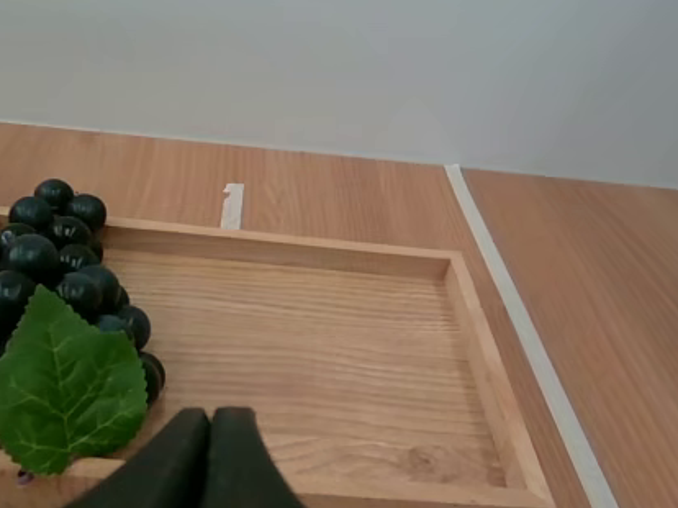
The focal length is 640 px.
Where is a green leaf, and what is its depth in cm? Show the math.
Location: (66, 385)
Opposite edges: (22, 465), (103, 333)
Span in the image = √((103 − 22)² + (465 − 333)²) = 155 px
True span ≈ 5.0 cm
Distance = focal length × true span / span in the image = 640 × 5.0 / 155 = 20.6 cm
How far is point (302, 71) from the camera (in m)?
0.453
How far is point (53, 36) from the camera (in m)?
0.438
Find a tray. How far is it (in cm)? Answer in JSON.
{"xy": [357, 346], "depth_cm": 30.7}
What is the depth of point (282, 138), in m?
0.483
